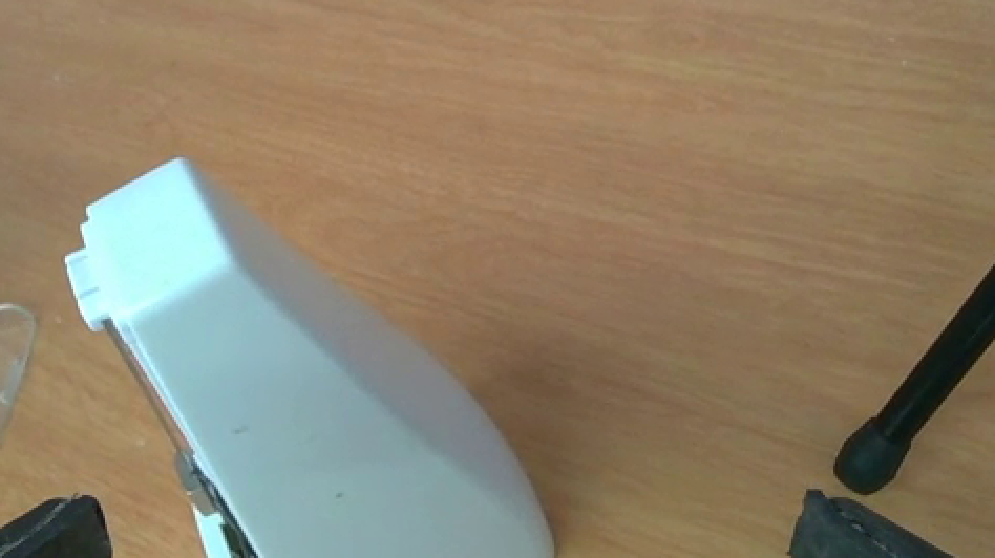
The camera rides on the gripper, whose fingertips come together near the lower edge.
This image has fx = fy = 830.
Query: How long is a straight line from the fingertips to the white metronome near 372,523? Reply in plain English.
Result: The white metronome near 372,523 sits 136 mm from the gripper's fingertips.
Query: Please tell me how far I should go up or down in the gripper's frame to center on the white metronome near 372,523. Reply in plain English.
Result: The up/down move of the end effector in its own frame that lines it up with the white metronome near 372,523 is 92 mm down.
